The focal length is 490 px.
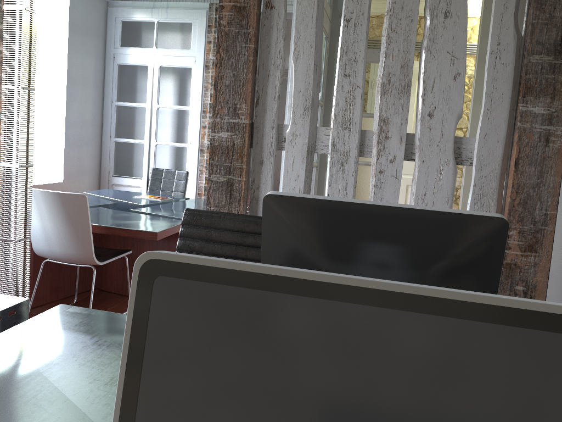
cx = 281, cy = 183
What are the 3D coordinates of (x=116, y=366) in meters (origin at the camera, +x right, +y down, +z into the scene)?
(-0.41, 0.46, 1.21)

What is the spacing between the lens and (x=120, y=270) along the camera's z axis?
3847 millimetres

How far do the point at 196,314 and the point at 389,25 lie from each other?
1.86m

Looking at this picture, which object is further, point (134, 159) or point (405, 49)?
point (134, 159)

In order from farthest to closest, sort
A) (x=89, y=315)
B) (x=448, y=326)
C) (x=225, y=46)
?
(x=225, y=46), (x=89, y=315), (x=448, y=326)

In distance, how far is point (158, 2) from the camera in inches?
222

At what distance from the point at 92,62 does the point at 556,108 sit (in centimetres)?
503

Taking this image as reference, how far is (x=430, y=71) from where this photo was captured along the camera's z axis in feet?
6.62

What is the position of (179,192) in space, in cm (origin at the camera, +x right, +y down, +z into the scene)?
(-106, 9, 507)

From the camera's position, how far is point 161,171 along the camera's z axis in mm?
5153

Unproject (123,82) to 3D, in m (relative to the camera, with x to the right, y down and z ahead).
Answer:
(-1.99, -1.29, 6.16)

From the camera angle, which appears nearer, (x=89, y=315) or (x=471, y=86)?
(x=89, y=315)

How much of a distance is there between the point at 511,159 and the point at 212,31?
4230 mm

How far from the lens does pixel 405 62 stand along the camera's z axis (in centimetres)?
204

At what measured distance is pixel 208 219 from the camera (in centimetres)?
191

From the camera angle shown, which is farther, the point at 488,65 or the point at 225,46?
the point at 225,46

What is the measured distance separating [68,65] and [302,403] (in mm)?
5480

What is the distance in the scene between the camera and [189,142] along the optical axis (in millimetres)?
5653

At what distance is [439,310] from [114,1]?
6169 mm

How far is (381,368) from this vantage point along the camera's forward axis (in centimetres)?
40

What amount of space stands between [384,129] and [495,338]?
1.75m

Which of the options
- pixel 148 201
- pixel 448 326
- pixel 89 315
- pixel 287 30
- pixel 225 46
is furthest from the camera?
pixel 287 30

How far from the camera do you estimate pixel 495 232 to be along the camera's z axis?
925 mm
